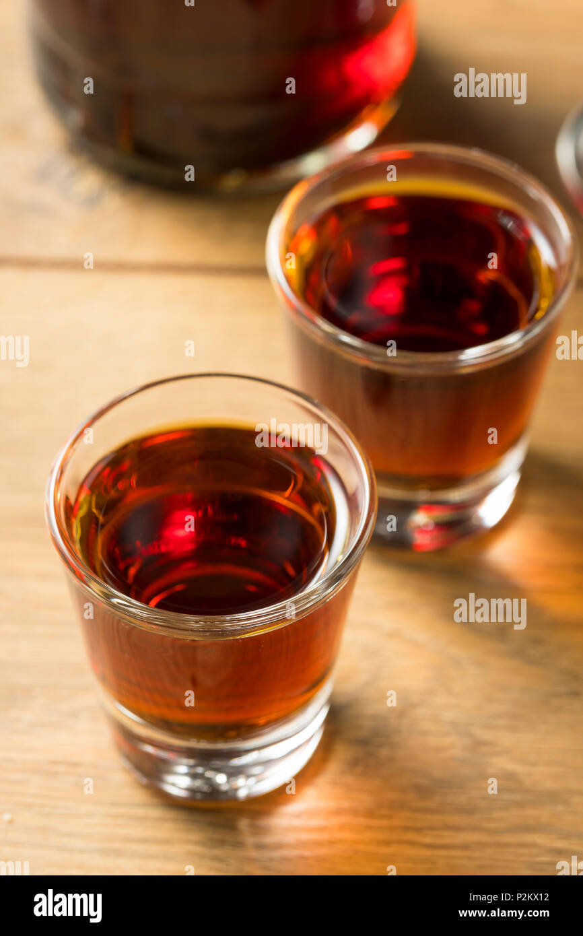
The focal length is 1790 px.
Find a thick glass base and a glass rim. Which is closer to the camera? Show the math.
Thick glass base: pixel (220, 758), depth ≈ 30.1 cm
Glass rim: pixel (211, 621), depth ≈ 27.2 cm
Compare the depths: 27.2 < 30.1
Answer: glass rim
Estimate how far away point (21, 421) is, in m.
0.357
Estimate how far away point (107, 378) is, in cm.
36.7
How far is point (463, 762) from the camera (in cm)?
31.3
